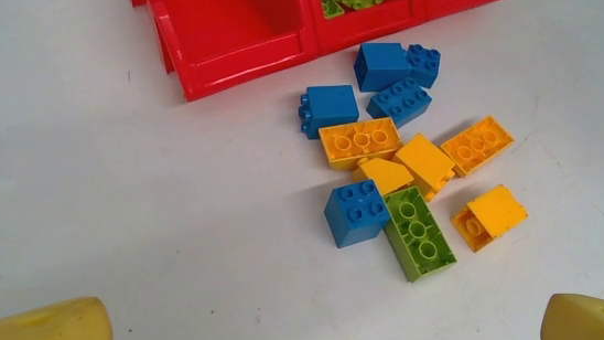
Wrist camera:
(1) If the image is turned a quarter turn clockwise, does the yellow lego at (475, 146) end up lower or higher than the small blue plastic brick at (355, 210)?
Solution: lower
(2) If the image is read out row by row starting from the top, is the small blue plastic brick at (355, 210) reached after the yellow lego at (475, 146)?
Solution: yes
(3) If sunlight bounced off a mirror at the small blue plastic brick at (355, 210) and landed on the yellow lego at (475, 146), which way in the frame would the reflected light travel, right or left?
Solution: right
